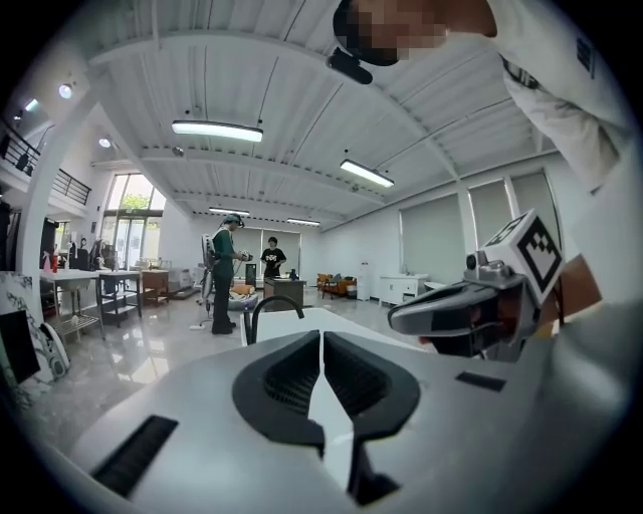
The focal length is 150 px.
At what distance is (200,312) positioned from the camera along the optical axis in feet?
8.374

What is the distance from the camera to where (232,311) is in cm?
291.4

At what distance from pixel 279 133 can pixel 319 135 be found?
2.019 ft

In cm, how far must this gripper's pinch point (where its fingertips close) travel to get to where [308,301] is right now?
410.3

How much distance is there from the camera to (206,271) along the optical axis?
1.809 meters

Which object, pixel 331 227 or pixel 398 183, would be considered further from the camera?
pixel 331 227

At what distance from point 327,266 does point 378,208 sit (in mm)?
2892

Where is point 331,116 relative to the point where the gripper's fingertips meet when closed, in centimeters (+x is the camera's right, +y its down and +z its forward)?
(14.8, -198.6, 151.8)

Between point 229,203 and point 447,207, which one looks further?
point 229,203

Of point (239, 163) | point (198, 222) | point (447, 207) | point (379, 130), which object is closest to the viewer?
point (379, 130)

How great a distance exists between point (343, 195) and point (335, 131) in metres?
2.166

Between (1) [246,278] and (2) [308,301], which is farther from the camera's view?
(1) [246,278]

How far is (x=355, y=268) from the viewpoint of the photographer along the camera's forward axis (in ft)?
17.122

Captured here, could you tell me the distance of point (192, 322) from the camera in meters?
2.008

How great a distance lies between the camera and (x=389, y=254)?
414.1 centimetres

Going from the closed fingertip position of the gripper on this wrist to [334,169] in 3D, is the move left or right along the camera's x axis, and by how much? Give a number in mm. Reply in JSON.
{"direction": "right", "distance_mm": 289}

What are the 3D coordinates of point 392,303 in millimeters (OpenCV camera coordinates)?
(1866, 1160, 3618)

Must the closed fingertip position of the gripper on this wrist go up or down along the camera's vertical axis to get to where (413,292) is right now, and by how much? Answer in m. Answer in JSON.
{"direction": "down", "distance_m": 0.688}

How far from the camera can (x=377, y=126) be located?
172.0 cm

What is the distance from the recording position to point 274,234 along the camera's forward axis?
204.94 inches

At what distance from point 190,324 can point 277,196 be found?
3.680 metres

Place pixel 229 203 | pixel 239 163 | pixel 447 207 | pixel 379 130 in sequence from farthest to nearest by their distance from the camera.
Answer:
pixel 229 203 > pixel 447 207 > pixel 239 163 > pixel 379 130

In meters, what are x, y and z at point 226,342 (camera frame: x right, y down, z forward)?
(-1.205, 1.095, 1.652)

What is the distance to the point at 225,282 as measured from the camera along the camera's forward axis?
1861mm

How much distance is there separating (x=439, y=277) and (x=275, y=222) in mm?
5198

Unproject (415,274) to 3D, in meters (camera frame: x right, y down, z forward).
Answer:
(2.372, 0.395, 3.408)

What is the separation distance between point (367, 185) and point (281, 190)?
85.50 inches
